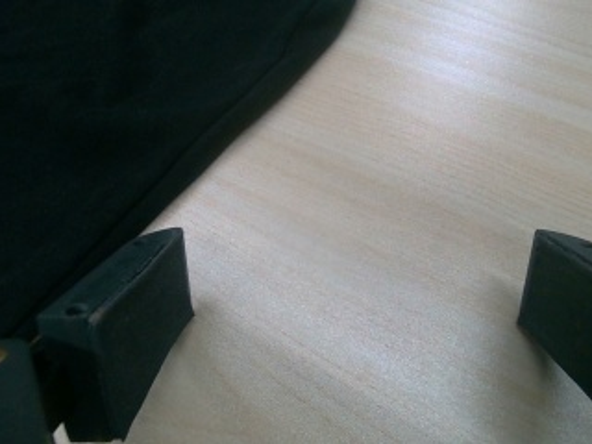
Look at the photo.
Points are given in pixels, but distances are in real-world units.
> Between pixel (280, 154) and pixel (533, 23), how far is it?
127 mm
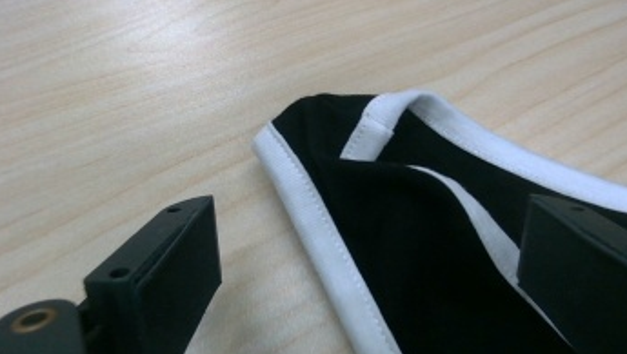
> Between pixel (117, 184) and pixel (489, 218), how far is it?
116 mm
